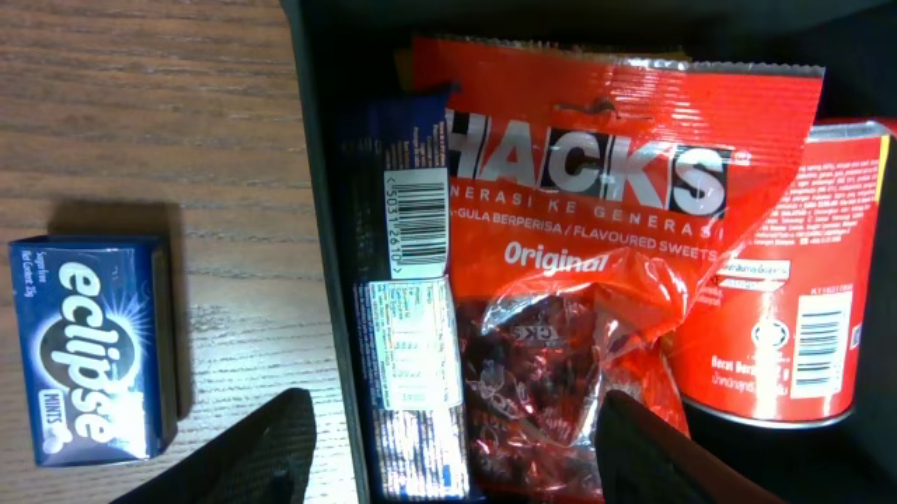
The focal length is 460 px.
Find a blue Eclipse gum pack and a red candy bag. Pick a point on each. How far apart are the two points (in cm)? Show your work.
Blue Eclipse gum pack: pixel (91, 289), depth ≈ 14.4 cm
Red candy bag: pixel (624, 156), depth ≈ 13.2 cm
Difference in the image plane ≈ 17.0 cm
Depth difference = 14.4 − 13.2 = 1.2 cm
Straight-line distance = √(difference in the image plane² + depth difference²) = √(17.0² + 1.2²) = 17.0 cm
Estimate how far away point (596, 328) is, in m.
0.135
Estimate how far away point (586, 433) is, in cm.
13.5
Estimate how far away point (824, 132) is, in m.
0.135
